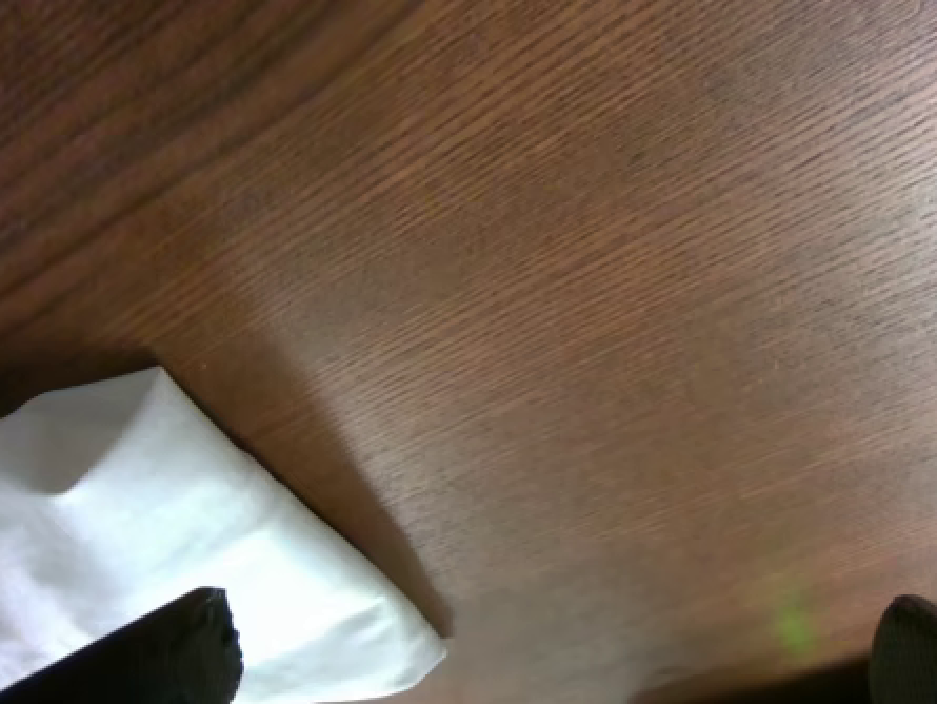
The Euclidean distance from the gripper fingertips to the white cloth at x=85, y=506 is 20.5 centimeters.
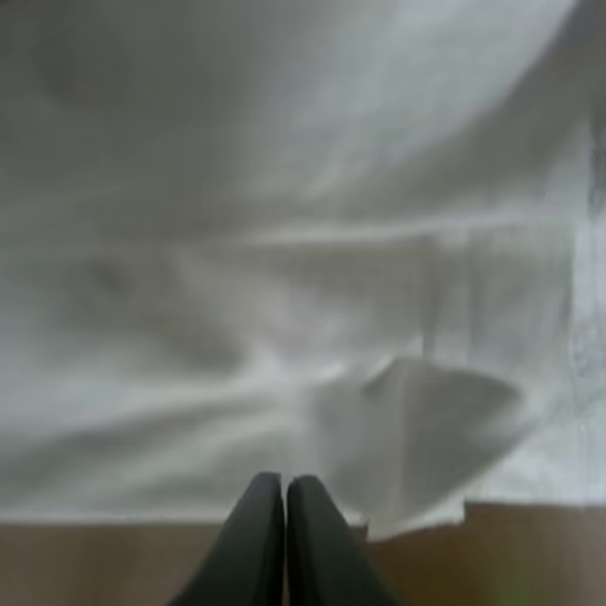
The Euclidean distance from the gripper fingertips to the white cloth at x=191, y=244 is 4.9 centimeters.
